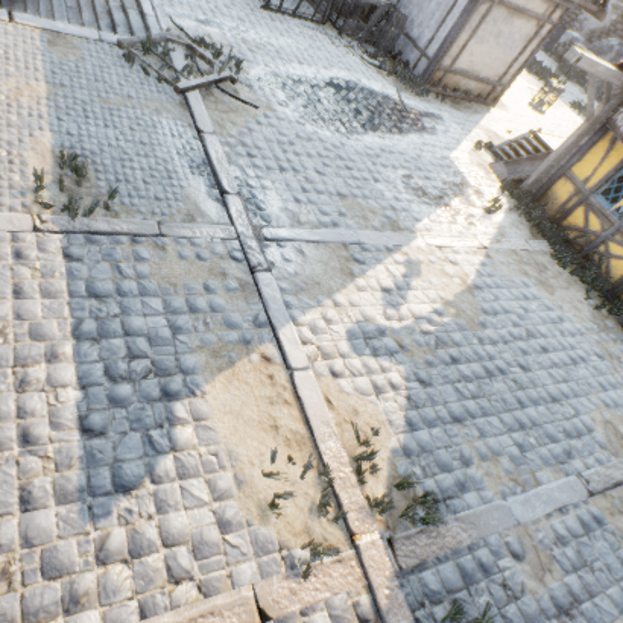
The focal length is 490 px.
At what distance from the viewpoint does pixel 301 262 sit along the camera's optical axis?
6.70m

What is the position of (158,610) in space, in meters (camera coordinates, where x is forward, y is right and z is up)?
(3.63, -1.15, -2.20)

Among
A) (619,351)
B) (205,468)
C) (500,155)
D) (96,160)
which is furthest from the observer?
(500,155)

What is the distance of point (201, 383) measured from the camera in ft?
16.0

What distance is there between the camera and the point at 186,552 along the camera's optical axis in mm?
3942

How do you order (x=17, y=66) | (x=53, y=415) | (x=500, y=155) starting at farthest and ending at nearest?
(x=500, y=155)
(x=17, y=66)
(x=53, y=415)

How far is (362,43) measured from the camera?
13381 mm

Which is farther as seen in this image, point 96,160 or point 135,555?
point 96,160

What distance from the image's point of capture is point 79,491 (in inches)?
150

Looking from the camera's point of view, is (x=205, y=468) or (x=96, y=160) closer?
(x=205, y=468)

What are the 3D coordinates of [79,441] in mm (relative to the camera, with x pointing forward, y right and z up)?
(4017, -1985, -1099)

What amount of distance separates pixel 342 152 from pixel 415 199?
5.31ft

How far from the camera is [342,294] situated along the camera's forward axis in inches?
263

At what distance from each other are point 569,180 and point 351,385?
759 centimetres

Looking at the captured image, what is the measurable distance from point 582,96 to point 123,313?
22.2 metres

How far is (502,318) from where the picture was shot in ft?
26.4

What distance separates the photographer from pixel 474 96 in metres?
14.2

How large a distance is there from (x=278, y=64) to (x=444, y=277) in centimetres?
603

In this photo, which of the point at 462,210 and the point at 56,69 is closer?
the point at 56,69

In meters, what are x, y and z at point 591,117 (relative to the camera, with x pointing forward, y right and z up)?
(9.86, 5.36, 3.79)

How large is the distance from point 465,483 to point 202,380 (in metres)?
3.13

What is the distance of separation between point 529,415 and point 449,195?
15.6 ft

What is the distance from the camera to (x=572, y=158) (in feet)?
34.0
